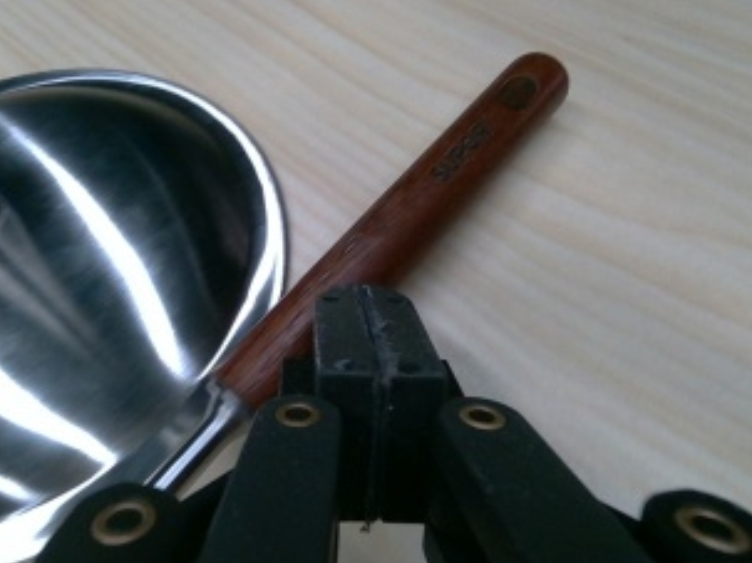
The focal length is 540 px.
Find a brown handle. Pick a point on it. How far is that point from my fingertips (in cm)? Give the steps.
Where the fingertips would meet: pixel (347, 319), depth ≈ 11.2 cm
Brown handle: pixel (390, 234), depth ≈ 11.6 cm
Ahead = object depth - fingertip depth = 11.6 - 11.2 = 0.4 cm
Right of the fingertips ≈ 1.0 cm
Down from the fingertips ≈ -1.8 cm
Distance = √(ahead² + right² + down²) = √(0.4² + 1.0² + (-1.8)²) = 2.1 cm
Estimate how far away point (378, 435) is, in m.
0.075
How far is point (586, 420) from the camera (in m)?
0.115
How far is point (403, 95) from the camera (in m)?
0.165
